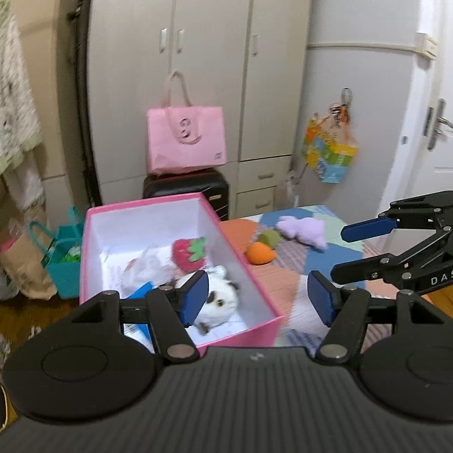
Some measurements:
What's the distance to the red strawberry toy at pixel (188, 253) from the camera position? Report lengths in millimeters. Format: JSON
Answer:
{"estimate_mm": 396}
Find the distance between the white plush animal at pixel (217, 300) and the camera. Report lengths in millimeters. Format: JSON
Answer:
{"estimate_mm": 324}
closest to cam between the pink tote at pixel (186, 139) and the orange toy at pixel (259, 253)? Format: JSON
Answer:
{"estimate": "orange toy"}
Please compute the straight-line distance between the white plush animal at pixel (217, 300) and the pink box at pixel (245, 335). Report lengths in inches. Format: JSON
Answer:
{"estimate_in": 4}
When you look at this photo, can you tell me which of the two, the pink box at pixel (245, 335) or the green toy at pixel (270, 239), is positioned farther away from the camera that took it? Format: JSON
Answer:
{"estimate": "green toy"}
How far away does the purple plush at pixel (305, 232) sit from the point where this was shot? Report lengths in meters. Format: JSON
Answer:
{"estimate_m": 0.53}
